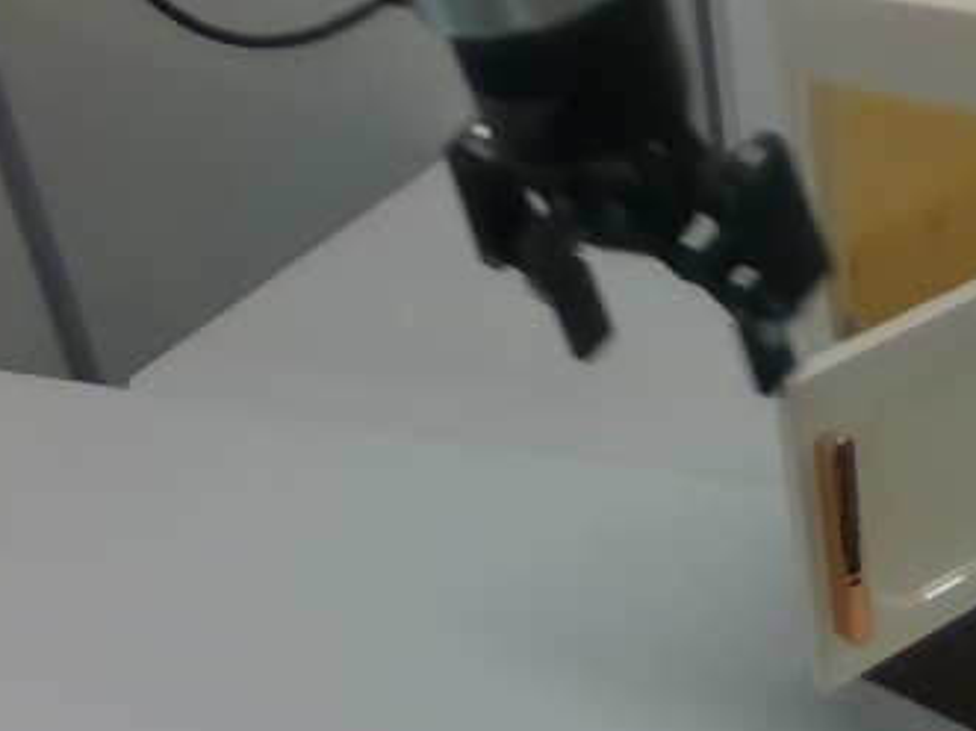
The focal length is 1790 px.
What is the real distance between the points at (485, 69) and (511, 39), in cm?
1.7
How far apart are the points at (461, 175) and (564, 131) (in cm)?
9.6
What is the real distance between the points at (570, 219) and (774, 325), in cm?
8.2
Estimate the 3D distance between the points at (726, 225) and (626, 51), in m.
0.085
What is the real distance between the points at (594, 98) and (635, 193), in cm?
5.0
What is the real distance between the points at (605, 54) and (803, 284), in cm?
10.6
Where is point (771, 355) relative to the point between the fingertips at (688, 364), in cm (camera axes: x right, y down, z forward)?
3.0, 0.2, -4.4
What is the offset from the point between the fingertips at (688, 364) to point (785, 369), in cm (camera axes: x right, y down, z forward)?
3.5, 0.7, -4.3
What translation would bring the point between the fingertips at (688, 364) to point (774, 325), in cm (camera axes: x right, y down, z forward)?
3.0, -0.7, -5.8
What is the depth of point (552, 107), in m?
0.583
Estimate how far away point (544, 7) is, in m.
0.553
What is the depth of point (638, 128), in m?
0.594
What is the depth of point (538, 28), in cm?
57.2
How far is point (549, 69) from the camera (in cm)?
57.3
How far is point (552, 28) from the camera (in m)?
0.587
